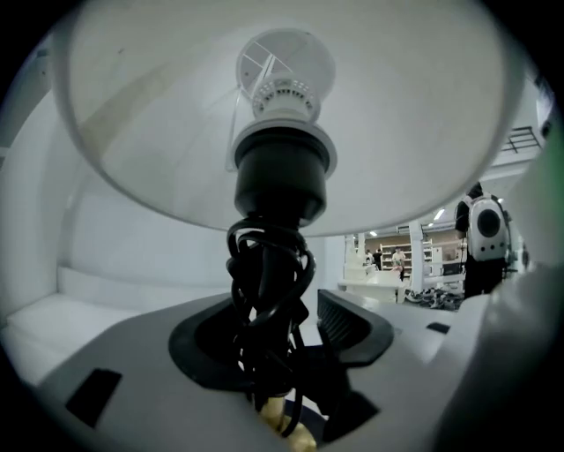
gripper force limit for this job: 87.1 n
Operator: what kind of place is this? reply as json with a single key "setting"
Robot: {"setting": "large indoor workspace with shelves"}
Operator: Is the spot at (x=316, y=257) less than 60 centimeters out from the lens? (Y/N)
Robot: Y
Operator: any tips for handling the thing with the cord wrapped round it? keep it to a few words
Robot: grip gently, don't snag the cord
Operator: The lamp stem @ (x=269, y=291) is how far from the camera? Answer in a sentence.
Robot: The depth at the lamp stem @ (x=269, y=291) is 8.0 centimeters.
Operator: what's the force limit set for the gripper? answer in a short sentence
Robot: the gripper force limit is 87.1 n.
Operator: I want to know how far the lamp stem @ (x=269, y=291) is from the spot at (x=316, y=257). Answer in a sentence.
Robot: distance from the lamp stem @ (x=269, y=291) to the spot at (x=316, y=257) is roughly 34.4 centimeters
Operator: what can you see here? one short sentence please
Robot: there's a lamp with a white shade and a coiled black cord, with a black and white machine, shelves and people in the background.
